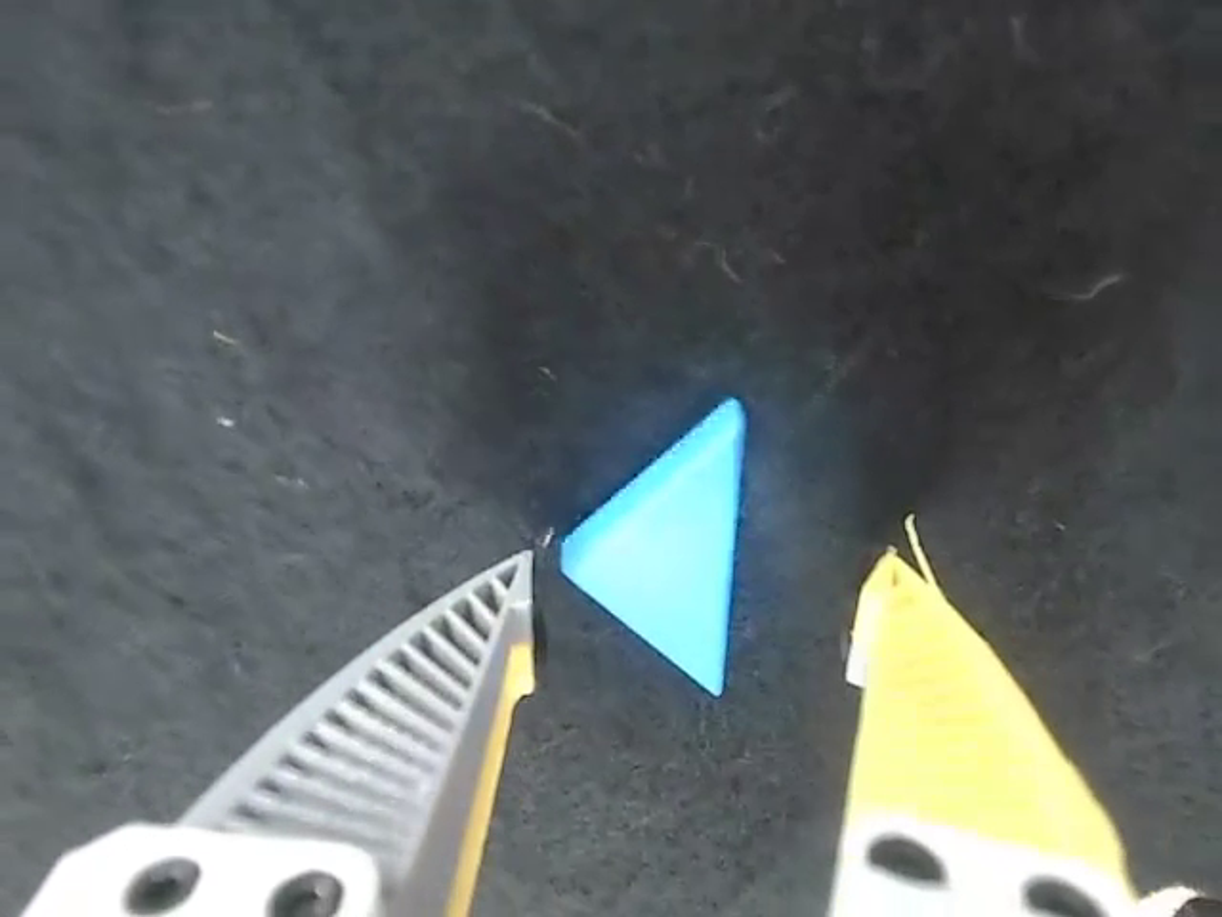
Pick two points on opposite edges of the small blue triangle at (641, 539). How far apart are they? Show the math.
Real span ≈ 2.4 cm
Edge pixels: (568, 533), (736, 548)
Apparent span = √((736 − 568)² + (548 − 533)²) = 169 px
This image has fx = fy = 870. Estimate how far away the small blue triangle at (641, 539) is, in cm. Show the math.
Depth = focal length × real span / apparent span = 870 × 2.4 / 169 = 12.4 cm
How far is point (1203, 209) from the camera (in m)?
0.111
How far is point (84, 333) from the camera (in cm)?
11.1
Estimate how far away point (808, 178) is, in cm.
10.6
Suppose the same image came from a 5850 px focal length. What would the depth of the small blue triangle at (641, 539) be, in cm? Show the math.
Depth = focal length × real span / apparent span = 5850 × 2.4 / 169 = 83.1 cm
